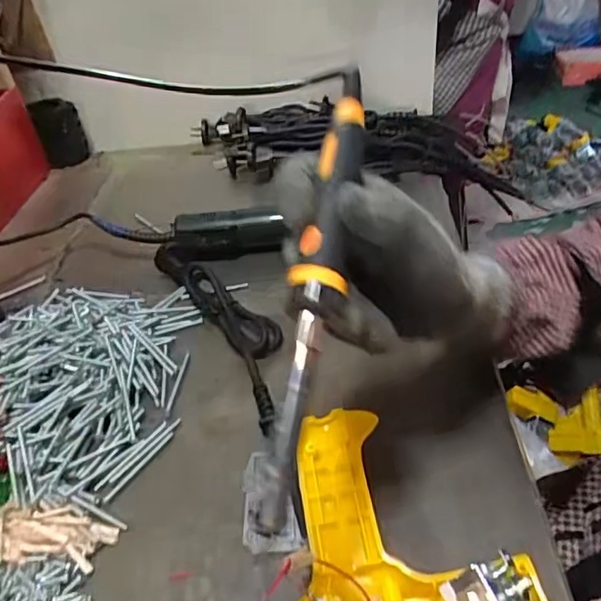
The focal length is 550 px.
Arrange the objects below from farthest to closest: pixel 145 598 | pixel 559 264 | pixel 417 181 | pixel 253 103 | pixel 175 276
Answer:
pixel 253 103, pixel 417 181, pixel 175 276, pixel 559 264, pixel 145 598

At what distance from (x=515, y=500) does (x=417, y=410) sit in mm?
84

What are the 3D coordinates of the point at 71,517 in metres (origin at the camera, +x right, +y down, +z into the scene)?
(-0.141, 0.134, 0.347)

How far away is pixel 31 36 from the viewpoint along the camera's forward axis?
73.3cm

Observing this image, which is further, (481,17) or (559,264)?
(481,17)

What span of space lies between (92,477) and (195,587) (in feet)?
0.341

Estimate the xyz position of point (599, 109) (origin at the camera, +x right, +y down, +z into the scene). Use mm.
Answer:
(1268, -808, 2312)

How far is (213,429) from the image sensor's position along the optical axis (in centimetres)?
40.1

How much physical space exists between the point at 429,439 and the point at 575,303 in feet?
0.421

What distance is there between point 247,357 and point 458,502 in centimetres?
19.2

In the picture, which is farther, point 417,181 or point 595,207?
point 595,207

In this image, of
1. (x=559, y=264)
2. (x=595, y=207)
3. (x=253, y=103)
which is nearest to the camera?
(x=559, y=264)

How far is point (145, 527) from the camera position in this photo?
346 millimetres

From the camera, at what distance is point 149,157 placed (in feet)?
2.468

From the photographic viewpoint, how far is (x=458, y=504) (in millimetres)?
334

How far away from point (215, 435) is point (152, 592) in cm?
10.8

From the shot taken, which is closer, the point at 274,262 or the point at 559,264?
the point at 559,264

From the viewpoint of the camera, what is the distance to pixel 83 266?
569 millimetres

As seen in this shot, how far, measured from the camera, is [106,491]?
0.364 meters

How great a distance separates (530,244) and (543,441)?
922 mm

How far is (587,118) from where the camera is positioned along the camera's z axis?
230.4 centimetres

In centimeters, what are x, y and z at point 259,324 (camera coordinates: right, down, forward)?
(-3.3, 1.9, 45.7)

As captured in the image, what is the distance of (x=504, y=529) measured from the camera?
319mm
